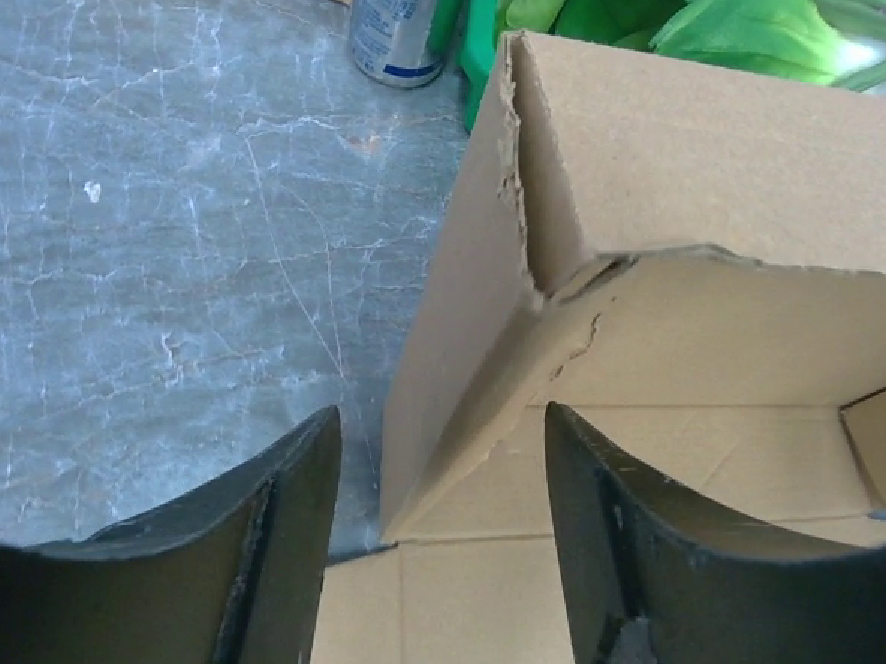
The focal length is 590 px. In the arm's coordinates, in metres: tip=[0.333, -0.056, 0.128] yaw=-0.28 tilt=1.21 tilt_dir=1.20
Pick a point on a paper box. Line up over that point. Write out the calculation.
Paper box: pixel (678, 249)
Where the gripper would land: (441, 423)
Offset right in the image ~ 0.018 m
Offset up in the image ~ 0.013 m
Image right, in the arm's axes = (cos(yaw), sin(yaw)) = (cos(-0.28), sin(-0.28)) = (0.961, -0.276)
Image up, in the arm's axes = (-sin(yaw), cos(yaw)) = (0.276, 0.961)
Move = offset right * image right + offset up * image up = 0.018 * (0.961, -0.276) + 0.013 * (0.276, 0.961) = (0.021, 0.008) m
New position = tip + move = (0.333, -0.056) + (0.021, 0.008) = (0.354, -0.048) m
Length of the move = sqrt(0.021**2 + 0.008**2) = 0.022 m
Lined up already (within 0.02 m)? 0.022 >= 0.02, so no
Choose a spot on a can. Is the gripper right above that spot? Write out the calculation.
Can: pixel (403, 24)
Where the gripper would land: (441, 423)
Offset right in the image ~ -0.004 m
Offset up in the image ~ 0.199 m
Image right, in the arm's axes = (cos(yaw), sin(yaw)) = (cos(-0.28), sin(-0.28)) = (0.961, -0.276)
Image up, in the arm's axes = (-sin(yaw), cos(yaw)) = (0.276, 0.961)
Move = offset right * image right + offset up * image up = -0.004 * (0.961, -0.276) + 0.199 * (0.276, 0.961) = (0.051, 0.192) m
New position = tip + move = (0.333, -0.056) + (0.051, 0.192) = (0.384, 0.136) m
Length of the move = sqrt(0.051**2 + 0.192**2) = 0.199 m
Lined up (within 0.02 m)? 0.199 >= 0.02, so no
